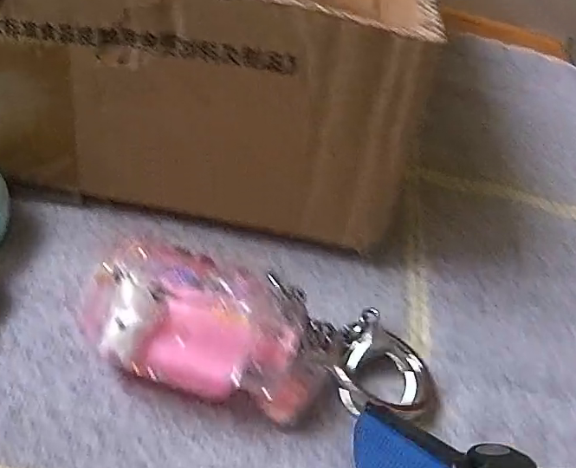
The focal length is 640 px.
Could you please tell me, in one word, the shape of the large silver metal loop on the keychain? Round
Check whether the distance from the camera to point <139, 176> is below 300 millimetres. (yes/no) Yes.
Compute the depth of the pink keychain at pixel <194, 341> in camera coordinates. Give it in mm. Roughly 147 millimetres.
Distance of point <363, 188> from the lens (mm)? Roughly 185 millimetres.
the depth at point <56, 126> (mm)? Roughly 183 millimetres.
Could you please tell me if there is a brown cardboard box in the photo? Yes, there is a brown cardboard box in the photo.
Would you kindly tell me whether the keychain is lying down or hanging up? The keychain is lying down.
